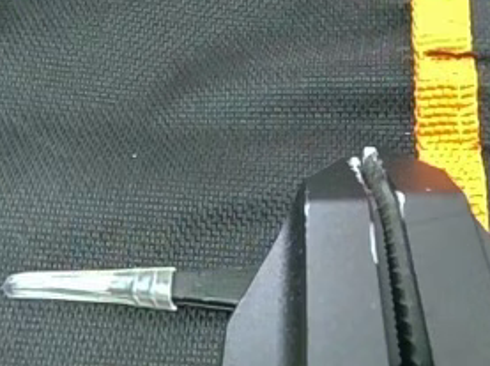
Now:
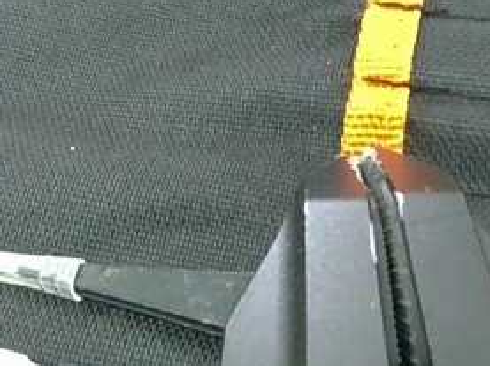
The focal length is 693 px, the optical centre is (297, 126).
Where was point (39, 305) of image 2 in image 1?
[134, 319]
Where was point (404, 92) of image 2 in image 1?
[469, 62]
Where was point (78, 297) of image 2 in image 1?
[175, 307]
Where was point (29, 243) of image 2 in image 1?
[109, 257]
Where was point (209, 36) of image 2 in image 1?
[254, 29]
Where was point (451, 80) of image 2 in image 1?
out of view
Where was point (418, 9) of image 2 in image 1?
out of view
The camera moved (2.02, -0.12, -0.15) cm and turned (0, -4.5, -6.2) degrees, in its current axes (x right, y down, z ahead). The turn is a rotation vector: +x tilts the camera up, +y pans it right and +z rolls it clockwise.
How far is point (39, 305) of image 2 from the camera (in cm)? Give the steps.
Same point in image 1: (134, 319)
Lens distortion: small
Corrected for the turn = (134, 319) rotated by (0, 4.5, 6.2) degrees = (171, 300)
Disparity in x = 171 - 39 = 132 px
Pixels from centre = 171 - 297 = -126 px
Depth = (focal length × move right - pixels from centre × move ahead) / disparity = (693 × 2.02 - (-126) × (-0.15)) / 132 = (1399.86 - 18.9) / 132 = 1380.96 / 132 = 10.5 cm
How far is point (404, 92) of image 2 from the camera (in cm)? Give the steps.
Same point in image 1: (469, 62)
Lens distortion: small
Corrected for the turn = (469, 62) rotated by (0, 4.5, 6.2) degrees = (534, 83)
Disparity in x = 534 - 404 = 130 px
Pixels from centre = 534 - 297 = 237 px
Depth = (focal length × move right - pixels from centre × move ahead) / disparity = (693 × 2.02 - 237 × (-0.15)) / 130 = (1399.86 - (-35.55)) / 130 = 1435.41 / 130 = 11.0 cm
